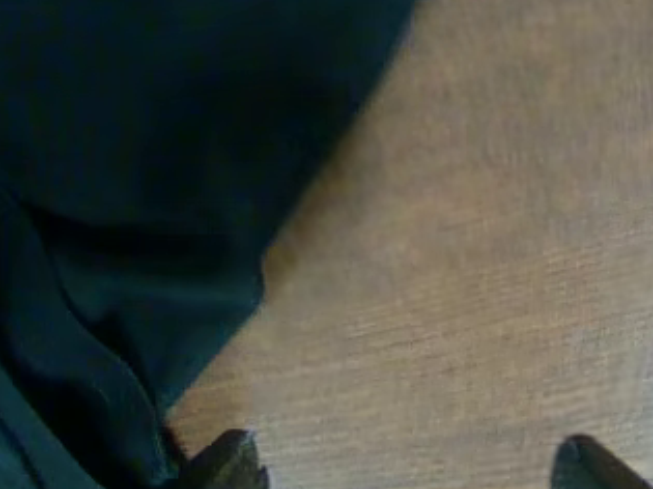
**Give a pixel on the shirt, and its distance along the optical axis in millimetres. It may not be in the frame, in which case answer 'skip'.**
<59, 405>, 199 mm

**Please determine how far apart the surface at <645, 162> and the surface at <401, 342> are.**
78 mm

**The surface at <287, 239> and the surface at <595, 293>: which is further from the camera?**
the surface at <287, 239>

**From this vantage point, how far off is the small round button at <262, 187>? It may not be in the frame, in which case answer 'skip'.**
skip

